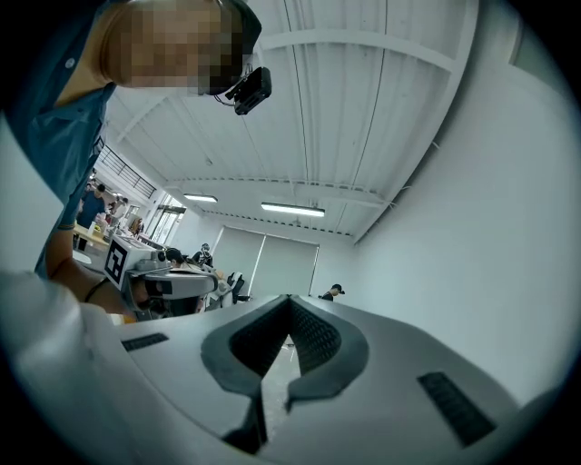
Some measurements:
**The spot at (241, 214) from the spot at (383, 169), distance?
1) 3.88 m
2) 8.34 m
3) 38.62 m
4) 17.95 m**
1) 3.88 m

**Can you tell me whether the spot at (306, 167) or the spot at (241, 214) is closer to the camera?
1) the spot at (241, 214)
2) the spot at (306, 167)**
2) the spot at (306, 167)

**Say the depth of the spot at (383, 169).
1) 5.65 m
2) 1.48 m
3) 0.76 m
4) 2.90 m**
2) 1.48 m

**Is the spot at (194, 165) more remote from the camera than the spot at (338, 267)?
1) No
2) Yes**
1) No

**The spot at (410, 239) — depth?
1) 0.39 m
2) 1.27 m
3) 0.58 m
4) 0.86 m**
2) 1.27 m

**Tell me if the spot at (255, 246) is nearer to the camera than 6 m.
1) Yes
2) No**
1) Yes

